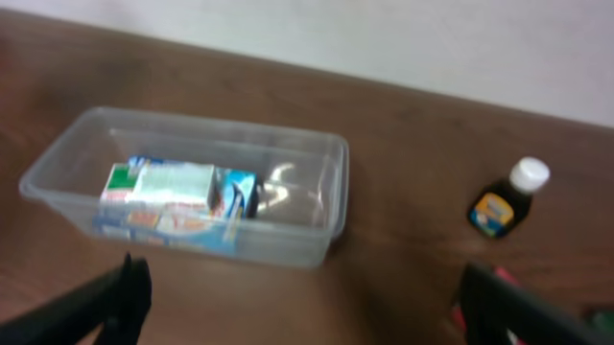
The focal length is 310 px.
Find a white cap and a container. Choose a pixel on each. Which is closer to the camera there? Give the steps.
White cap: at (530, 175), depth ≈ 30.7 cm
Container: at (297, 158), depth ≈ 38.5 cm
Depths: 30.7 < 38.5
Closer to the camera: white cap
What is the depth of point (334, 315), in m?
0.317
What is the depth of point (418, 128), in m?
0.519
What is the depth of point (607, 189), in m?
0.445
